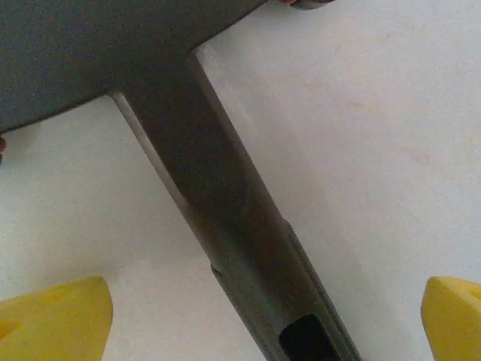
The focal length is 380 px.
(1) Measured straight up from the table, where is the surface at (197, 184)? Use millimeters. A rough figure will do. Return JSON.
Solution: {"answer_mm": 20}
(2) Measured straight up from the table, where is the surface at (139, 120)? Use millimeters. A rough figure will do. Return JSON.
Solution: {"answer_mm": 19}
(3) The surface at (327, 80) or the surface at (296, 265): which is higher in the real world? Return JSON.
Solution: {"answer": "surface at (296, 265)"}
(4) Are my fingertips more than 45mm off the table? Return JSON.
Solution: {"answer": false}
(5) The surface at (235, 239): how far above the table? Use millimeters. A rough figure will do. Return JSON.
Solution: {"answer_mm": 22}
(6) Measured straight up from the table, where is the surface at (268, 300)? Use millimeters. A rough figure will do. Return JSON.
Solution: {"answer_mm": 23}
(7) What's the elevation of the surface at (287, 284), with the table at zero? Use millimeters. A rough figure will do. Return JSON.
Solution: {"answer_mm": 23}
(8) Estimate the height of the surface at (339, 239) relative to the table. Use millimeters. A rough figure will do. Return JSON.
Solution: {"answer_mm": 0}
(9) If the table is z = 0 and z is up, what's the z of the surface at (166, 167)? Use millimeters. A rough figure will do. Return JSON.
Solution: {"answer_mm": 19}
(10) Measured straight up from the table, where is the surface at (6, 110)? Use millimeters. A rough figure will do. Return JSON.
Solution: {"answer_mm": 18}
